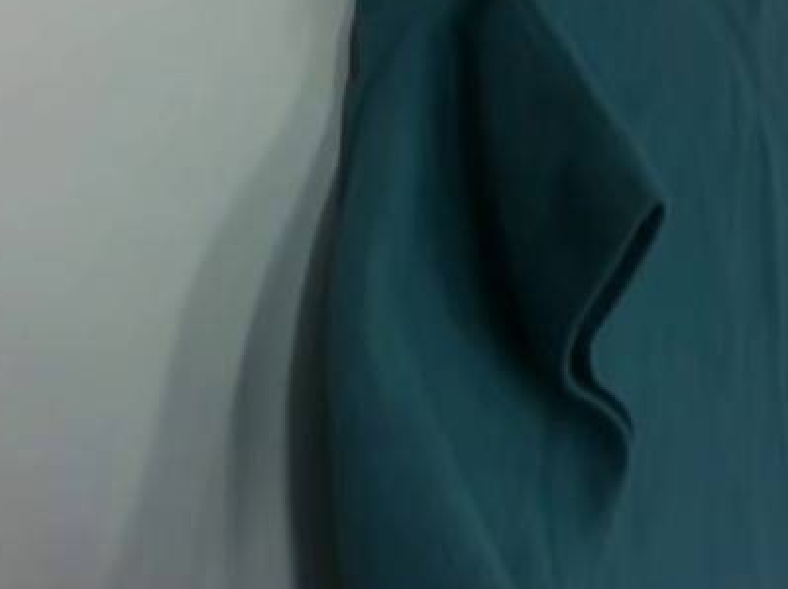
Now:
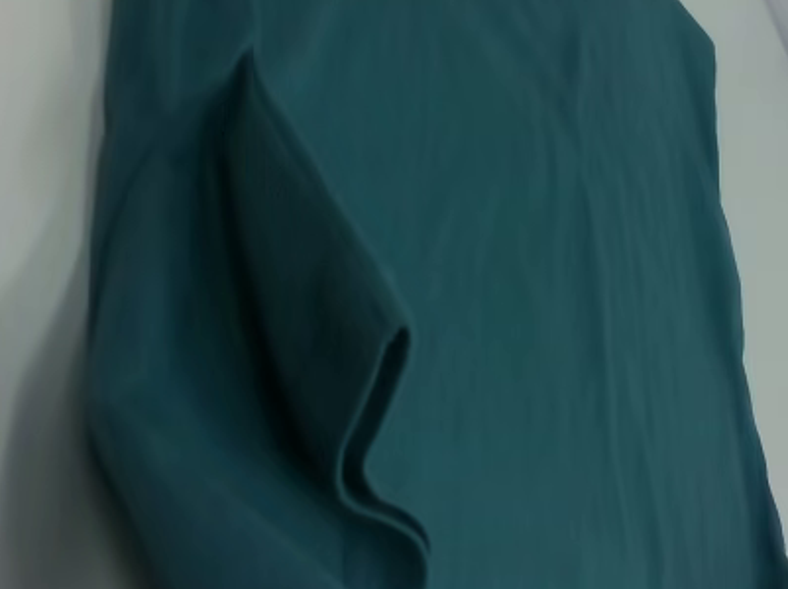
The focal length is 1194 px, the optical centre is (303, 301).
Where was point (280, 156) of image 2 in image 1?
[533, 38]
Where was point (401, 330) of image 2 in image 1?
[657, 205]
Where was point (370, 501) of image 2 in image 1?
[588, 384]
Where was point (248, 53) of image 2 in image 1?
out of view
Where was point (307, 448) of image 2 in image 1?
[533, 329]
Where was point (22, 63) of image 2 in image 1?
out of view
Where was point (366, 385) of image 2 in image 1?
[615, 259]
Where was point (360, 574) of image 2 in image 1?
[569, 459]
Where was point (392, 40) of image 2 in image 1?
out of view
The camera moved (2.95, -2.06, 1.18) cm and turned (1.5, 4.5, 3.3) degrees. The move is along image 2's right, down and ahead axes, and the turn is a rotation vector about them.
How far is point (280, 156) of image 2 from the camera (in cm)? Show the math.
In image 1: (533, 38)
Lens distortion: small
Corrected for the turn = (533, 38) rotated by (-1.5, -4.5, -3.3) degrees = (422, 63)
Disparity in x = 422 - 280 = 142 px
Pixels from centre = 422 - 303 = 119 px
Depth = (focal length × move right - pixels from centre × move ahead) / disparity = (1194 × 2.95 - 119 × 1.18) / 142 = (3522.3 - 140.42) / 142 = 3381.88 / 142 = 23.8 cm
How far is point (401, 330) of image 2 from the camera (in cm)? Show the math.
In image 1: (657, 205)
Lens distortion: small
Corrected for the turn = (657, 205) rotated by (-1.5, -4.5, -3.3) degrees = (552, 221)
Disparity in x = 552 - 401 = 151 px
Pixels from centre = 552 - 303 = 249 px
Depth = (focal length × move right - pixels from centre × move ahead) / disparity = (1194 × 2.95 - 249 × 1.18) / 151 = (3522.3 - 293.82) / 151 = 3228.48 / 151 = 21.4 cm
